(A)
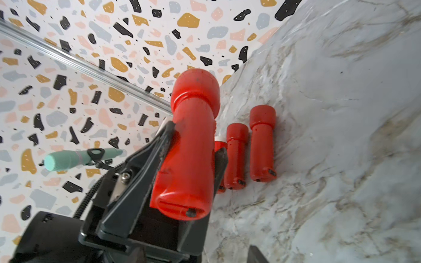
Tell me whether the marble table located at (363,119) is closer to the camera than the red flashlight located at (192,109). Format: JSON {"result": false}
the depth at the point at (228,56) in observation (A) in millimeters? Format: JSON {"result_mm": 625}
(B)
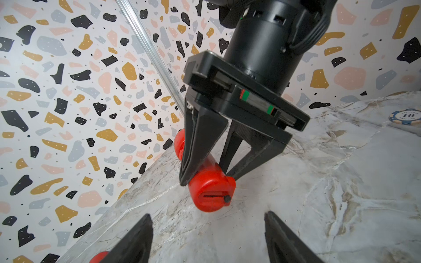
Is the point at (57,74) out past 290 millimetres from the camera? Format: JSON {"result": true}
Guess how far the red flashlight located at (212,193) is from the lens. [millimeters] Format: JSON {"result_mm": 124}
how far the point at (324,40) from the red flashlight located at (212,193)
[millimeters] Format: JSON {"result_mm": 455}
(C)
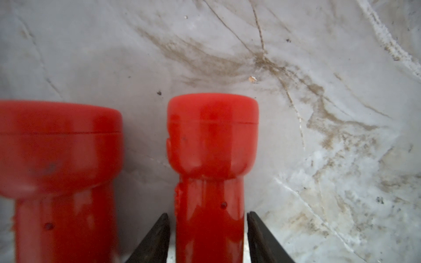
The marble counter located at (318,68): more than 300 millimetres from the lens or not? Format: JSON {"result": false}
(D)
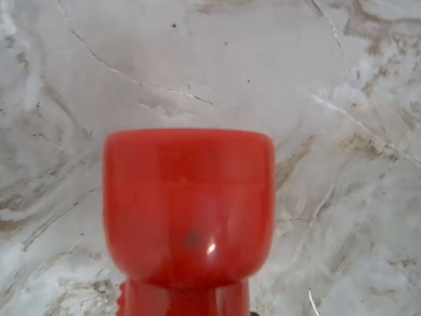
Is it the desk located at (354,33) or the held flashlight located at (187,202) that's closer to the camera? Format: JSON {"result": "held flashlight"}
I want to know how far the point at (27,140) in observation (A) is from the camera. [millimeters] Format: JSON {"result_mm": 593}
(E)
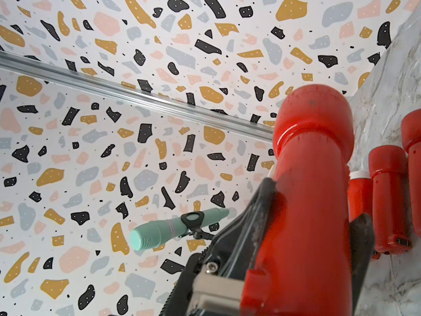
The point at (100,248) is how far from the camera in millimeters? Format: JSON {"result_mm": 751}
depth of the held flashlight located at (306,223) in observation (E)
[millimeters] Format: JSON {"result_mm": 96}
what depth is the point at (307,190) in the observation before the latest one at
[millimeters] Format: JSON {"result_mm": 180}
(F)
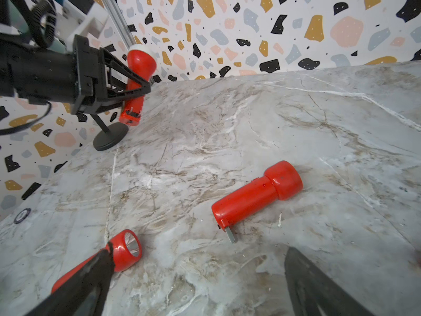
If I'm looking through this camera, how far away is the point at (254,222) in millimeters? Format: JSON {"result_mm": 250}
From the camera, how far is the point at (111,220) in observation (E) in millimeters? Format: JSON {"result_mm": 776}
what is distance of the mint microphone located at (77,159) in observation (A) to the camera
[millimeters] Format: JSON {"result_mm": 470}
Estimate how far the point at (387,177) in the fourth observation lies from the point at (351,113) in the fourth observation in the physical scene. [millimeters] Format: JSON {"result_mm": 42}
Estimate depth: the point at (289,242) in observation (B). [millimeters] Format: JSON {"result_mm": 68}
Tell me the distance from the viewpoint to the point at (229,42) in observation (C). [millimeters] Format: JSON {"result_mm": 101}
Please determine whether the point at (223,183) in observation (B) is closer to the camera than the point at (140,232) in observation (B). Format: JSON {"result": false}
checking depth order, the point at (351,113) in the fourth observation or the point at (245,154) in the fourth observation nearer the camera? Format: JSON {"result": "point at (245,154) in the fourth observation"}
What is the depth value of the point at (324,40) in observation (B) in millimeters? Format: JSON {"result_mm": 360}
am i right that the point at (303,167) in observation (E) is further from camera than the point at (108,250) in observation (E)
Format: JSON {"result": false}
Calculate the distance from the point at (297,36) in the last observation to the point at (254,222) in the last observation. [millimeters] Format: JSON {"result_mm": 456}
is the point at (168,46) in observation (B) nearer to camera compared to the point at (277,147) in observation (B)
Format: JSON {"result": false}
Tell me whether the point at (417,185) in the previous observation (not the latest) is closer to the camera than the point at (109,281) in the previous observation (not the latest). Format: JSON {"result": true}
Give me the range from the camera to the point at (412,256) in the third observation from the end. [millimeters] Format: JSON {"result_mm": 180}
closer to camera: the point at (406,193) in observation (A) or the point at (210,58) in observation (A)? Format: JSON {"result": "point at (406,193) in observation (A)"}
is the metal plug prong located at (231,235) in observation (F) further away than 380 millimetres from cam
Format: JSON {"result": false}
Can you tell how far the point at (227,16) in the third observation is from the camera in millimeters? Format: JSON {"result_mm": 101}
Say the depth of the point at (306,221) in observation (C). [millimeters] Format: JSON {"result_mm": 109}
